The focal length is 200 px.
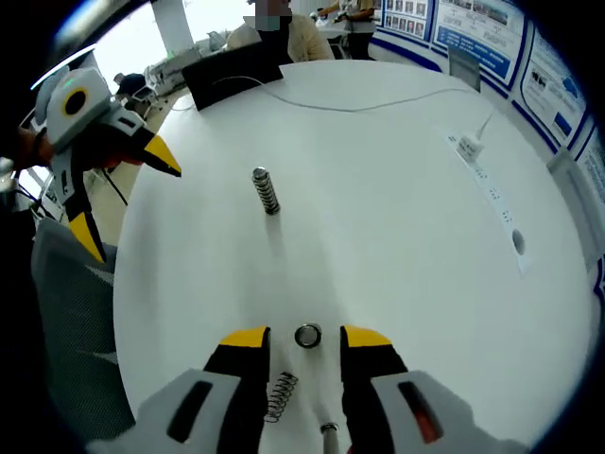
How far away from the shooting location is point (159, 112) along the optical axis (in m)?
2.191

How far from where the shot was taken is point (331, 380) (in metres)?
0.135

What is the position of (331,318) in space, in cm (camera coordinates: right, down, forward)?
(2.1, 7.2, 16.0)

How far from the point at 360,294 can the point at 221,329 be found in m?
0.132

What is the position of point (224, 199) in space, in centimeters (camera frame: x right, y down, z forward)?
(-9.9, -4.2, 22.3)

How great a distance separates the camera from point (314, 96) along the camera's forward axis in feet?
1.069

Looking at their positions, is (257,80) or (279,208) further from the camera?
(257,80)

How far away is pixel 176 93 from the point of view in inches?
99.37

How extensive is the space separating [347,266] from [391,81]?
1.644 feet

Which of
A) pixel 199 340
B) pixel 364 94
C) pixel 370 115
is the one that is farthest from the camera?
pixel 364 94

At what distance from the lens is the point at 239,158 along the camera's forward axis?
0.833 ft

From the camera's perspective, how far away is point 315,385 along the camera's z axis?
0.438 ft

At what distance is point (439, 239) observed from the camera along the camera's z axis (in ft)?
0.599

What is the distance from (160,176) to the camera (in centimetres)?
26.1

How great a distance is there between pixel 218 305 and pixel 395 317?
0.539ft

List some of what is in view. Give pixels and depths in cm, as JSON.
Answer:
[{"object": "loose spring", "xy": [278, 395], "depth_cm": 12.5}, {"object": "white desk", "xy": [397, 245], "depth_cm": 18.4}, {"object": "bare pin", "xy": [308, 334], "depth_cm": 10.6}]

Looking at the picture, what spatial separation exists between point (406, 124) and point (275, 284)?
323 mm

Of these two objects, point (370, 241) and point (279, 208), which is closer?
point (370, 241)
